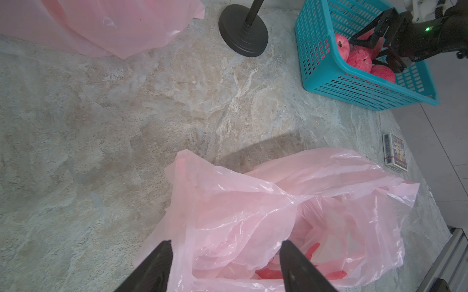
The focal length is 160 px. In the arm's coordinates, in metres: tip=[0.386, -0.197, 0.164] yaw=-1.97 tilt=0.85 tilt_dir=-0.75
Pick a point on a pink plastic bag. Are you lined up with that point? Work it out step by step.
Pink plastic bag: at (62, 18)
Going straight down, the gripper lands at: (190, 223)
Error right in the image ~ -0.163 m
Error up in the image ~ 0.208 m
Image right, in the arm's axes = (cos(yaw), sin(yaw)) = (cos(-1.97), sin(-1.97)) = (-0.389, -0.921)
Image up, in the arm's axes = (-sin(yaw), cos(yaw)) = (0.921, -0.389)
Move = error right * image right + error up * image up = -0.163 * (-0.389, -0.921) + 0.208 * (0.921, -0.389) = (0.255, 0.069) m
New position = tip + move = (0.386, -0.197) + (0.255, 0.069) = (0.641, -0.128) m
Length of the move = sqrt(0.255**2 + 0.069**2) = 0.264 m
Lined up (within 0.02 m)? 0.264 >= 0.02, so no
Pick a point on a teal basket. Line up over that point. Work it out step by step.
Teal basket: at (332, 79)
Going straight down, the gripper lands at: (190, 223)
Error right in the image ~ 0.252 m
Error up in the image ~ 0.245 m
Image right, in the arm's axes = (cos(yaw), sin(yaw)) = (cos(-1.97), sin(-1.97)) = (-0.389, -0.921)
Image up, in the arm's axes = (-sin(yaw), cos(yaw)) = (0.921, -0.389)
Move = error right * image right + error up * image up = 0.252 * (-0.389, -0.921) + 0.245 * (0.921, -0.389) = (0.128, -0.327) m
New position = tip + move = (0.386, -0.197) + (0.128, -0.327) = (0.514, -0.524) m
Length of the move = sqrt(0.128**2 + (-0.327)**2) = 0.351 m
Lined up before the move (within 0.02 m)? 0.351 >= 0.02, so no
